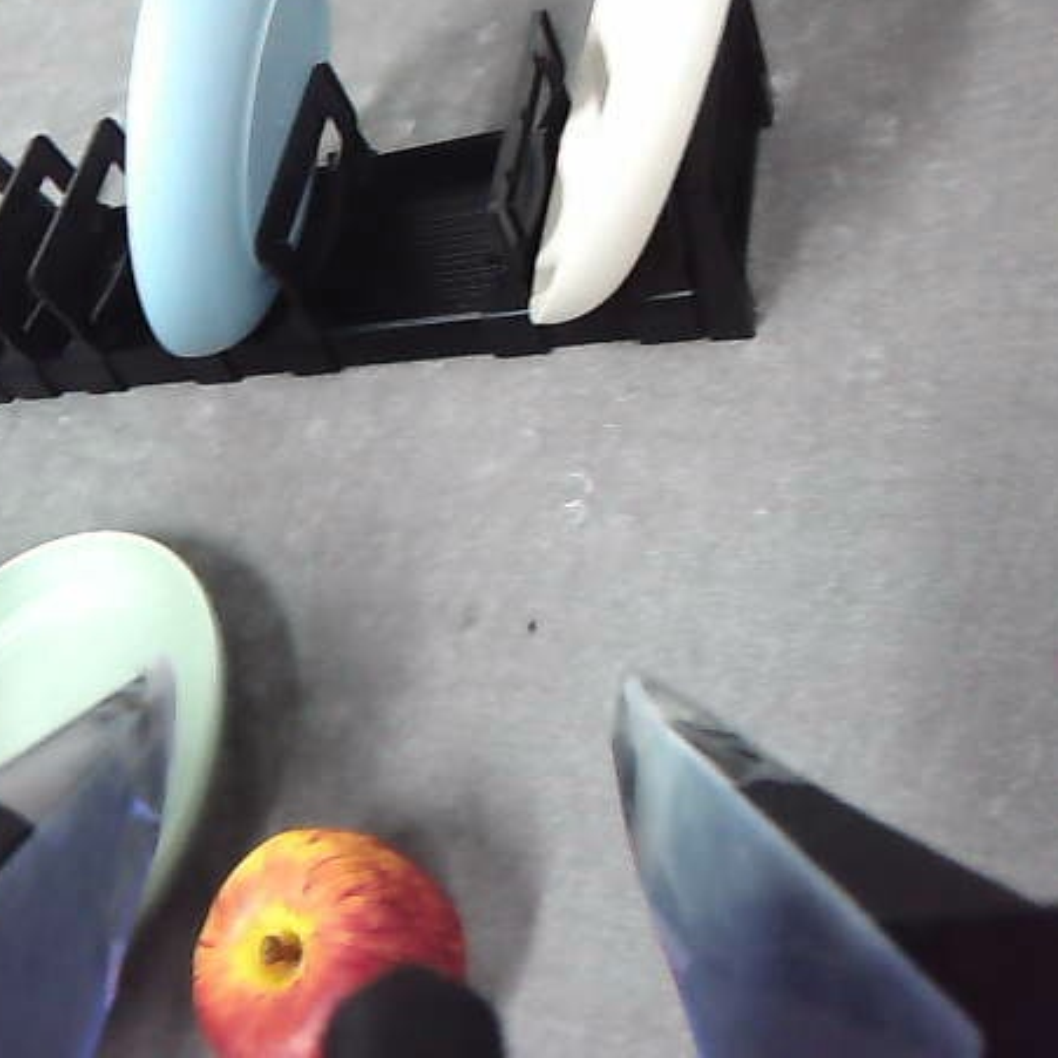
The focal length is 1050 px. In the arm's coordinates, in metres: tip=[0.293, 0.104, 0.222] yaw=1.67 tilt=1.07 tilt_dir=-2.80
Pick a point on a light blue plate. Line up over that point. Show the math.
Light blue plate: at (226, 130)
Where the gripper would land: (698, 1022)
Error right in the picture ~ -0.088 m
Error up in the picture ~ 0.250 m
Picture right, in the arm's axes = (cos(yaw), sin(yaw)) = (cos(1.67), sin(1.67)) = (-0.099, 0.995)
Picture up, in the arm's axes = (-sin(yaw), cos(yaw)) = (-0.995, -0.099)
Move = error right * picture right + error up * picture up = -0.088 * (-0.099, 0.995) + 0.250 * (-0.995, -0.099) = (-0.240, -0.112) m
New position = tip + move = (0.293, 0.104) + (-0.240, -0.112) = (0.053, -0.008) m
Distance to move = sqrt((-0.240)**2 + (-0.112)**2) = 0.265 m
Already lined up (within 0.02 m)? 0.265 >= 0.02, so no
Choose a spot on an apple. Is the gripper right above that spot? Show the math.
Apple: at (320, 930)
Where the gripper would land: (698, 1022)
Error right in the picture ~ -0.084 m
Error up in the picture ~ 0.016 m
Picture right, in the arm's axes = (cos(yaw), sin(yaw)) = (cos(1.67), sin(1.67)) = (-0.099, 0.995)
Picture up, in the arm's axes = (-sin(yaw), cos(yaw)) = (-0.995, -0.099)
Move = error right * picture right + error up * picture up = -0.084 * (-0.099, 0.995) + 0.016 * (-0.995, -0.099) = (-0.008, -0.085) m
New position = tip + move = (0.293, 0.104) + (-0.008, -0.085) = (0.285, 0.019) m
Distance to move = sqrt((-0.008)**2 + (-0.085)**2) = 0.085 m
Lined up (within 0.02 m)? 0.085 >= 0.02, so no
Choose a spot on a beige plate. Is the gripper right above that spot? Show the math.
Beige plate: at (625, 109)
Where the gripper would land: (698, 1022)
Error right in the picture ~ 0.039 m (as if seen from straight overhead; perspective puts the point's pixel left of the landing spot)
Error up in the picture ~ 0.191 m
Picture right, in the arm's axes = (cos(yaw), sin(yaw)) = (cos(1.67), sin(1.67)) = (-0.099, 0.995)
Picture up, in the arm's axes = (-sin(yaw), cos(yaw)) = (-0.995, -0.099)
Move = error right * picture right + error up * picture up = 0.039 * (-0.099, 0.995) + 0.191 * (-0.995, -0.099) = (-0.194, 0.020) m
New position = tip + move = (0.293, 0.104) + (-0.194, 0.020) = (0.099, 0.124) m
Distance to move = sqrt((-0.194)**2 + 0.020**2) = 0.195 m
Lined up (within 0.02 m)? 0.195 >= 0.02, so no
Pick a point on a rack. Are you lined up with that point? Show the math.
Rack: at (402, 240)
Where the gripper would land: (698, 1022)
Error right in the picture ~ -0.075 m
Error up in the picture ~ 0.323 m
Picture right, in the arm's axes = (cos(yaw), sin(yaw)) = (cos(1.67), sin(1.67)) = (-0.099, 0.995)
Picture up, in the arm's axes = (-sin(yaw), cos(yaw)) = (-0.995, -0.099)
Move = error right * picture right + error up * picture up = -0.075 * (-0.099, 0.995) + 0.323 * (-0.995, -0.099) = (-0.314, -0.107) m
New position = tip + move = (0.293, 0.104) + (-0.314, -0.107) = (-0.021, -0.003) m
Distance to move = sqrt((-0.314)**2 + (-0.107)**2) = 0.332 m
Lined up (within 0.02 m)? 0.332 >= 0.02, so no
